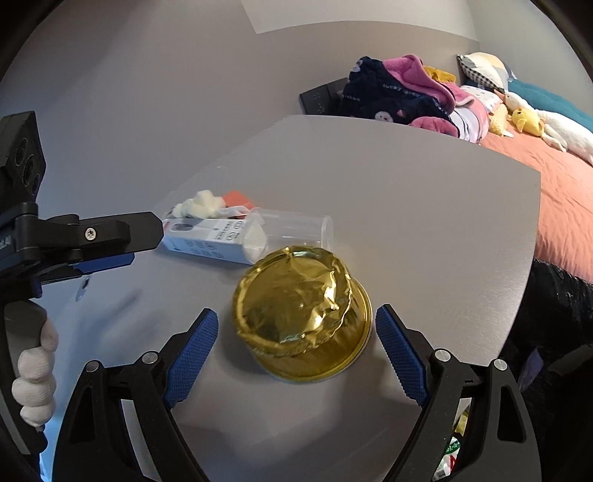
Q: Which one's further back, the gold foil cup at (302, 315) or the point at (283, 175)?
A: the point at (283, 175)
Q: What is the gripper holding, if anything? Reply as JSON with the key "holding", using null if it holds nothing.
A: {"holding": null}
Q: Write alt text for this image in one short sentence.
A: Open gripper jaws on either side of a shiny gold object on a grey table.
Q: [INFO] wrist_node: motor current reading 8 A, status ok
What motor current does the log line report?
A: 8 A
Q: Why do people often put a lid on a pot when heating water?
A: A lid keeps heat in, so the water boils sooner.
Q: Checking: how far is the grey table at (426, 208) from my camera right now in cm?
A: about 16.0 cm
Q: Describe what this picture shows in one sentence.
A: A black gripper with blue pads is open around a shiny gold round object on a grey table, with a clear tube and a white and blue item behind it and a bed with clothes and soft toys in the background.
